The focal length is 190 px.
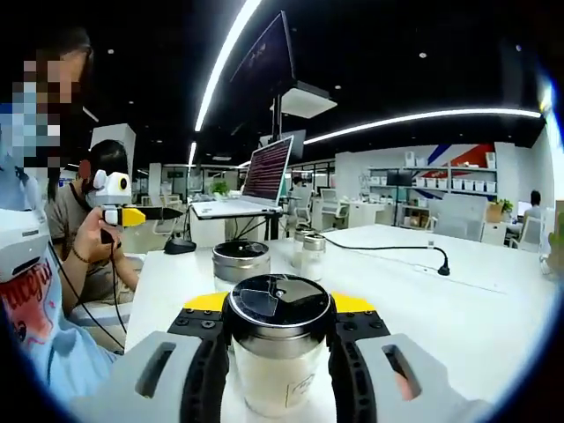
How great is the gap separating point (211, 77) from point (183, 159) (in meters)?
3.121

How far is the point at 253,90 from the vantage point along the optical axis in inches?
24.33

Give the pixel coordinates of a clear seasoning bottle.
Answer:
(278,375)

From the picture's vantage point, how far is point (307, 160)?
5.706m

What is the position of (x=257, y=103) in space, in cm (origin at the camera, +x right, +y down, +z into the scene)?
(-8.4, -39.9, 60.5)

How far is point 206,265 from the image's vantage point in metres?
0.406

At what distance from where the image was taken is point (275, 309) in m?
0.082

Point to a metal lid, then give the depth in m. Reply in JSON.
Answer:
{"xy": [241, 261], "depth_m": 0.146}

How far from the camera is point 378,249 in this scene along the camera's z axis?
1.807 ft

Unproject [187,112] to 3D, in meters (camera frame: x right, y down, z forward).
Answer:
(-2.003, -2.120, 3.225)

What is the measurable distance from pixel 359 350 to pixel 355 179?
5539 millimetres

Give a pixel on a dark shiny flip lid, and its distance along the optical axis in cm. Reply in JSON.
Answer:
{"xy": [278, 304], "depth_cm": 8.6}

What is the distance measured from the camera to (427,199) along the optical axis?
3.760 metres

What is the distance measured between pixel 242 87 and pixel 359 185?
16.208ft

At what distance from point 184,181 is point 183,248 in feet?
15.876

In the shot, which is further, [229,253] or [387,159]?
[387,159]

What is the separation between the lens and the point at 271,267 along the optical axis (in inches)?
16.81

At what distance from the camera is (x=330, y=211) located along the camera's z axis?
12.513 feet

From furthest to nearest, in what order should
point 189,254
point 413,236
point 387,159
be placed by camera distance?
point 387,159
point 413,236
point 189,254

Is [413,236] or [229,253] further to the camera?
[413,236]
